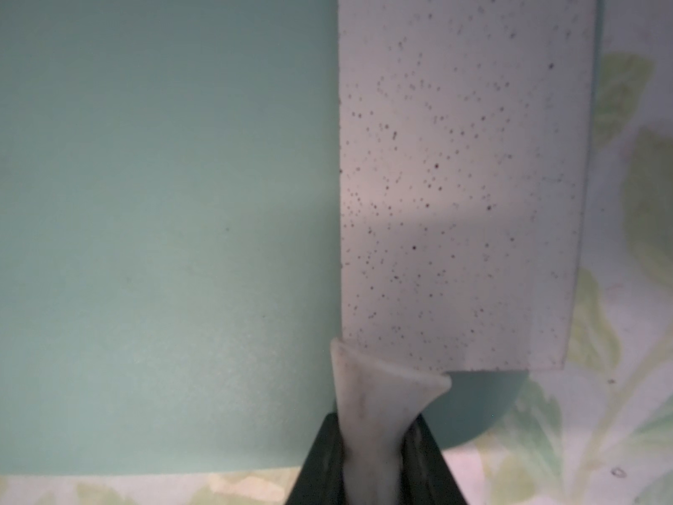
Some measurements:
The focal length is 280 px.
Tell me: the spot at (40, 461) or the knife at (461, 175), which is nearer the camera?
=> Of the spot at (40, 461) and the knife at (461, 175), the one in front from the camera's view is the knife at (461, 175).
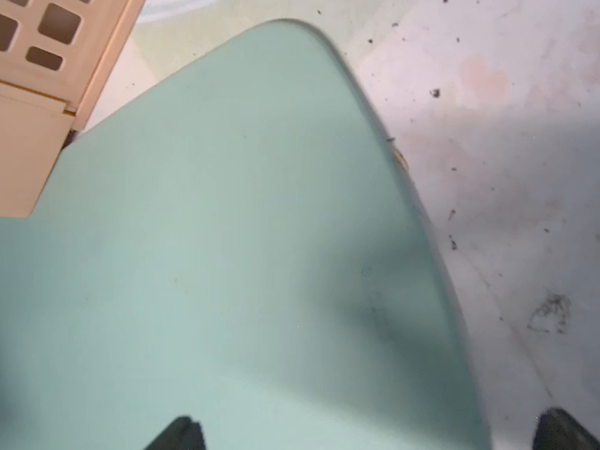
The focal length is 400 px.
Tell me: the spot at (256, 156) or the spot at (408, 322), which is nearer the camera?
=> Of the spot at (256, 156) and the spot at (408, 322), the one in front from the camera's view is the spot at (408, 322).
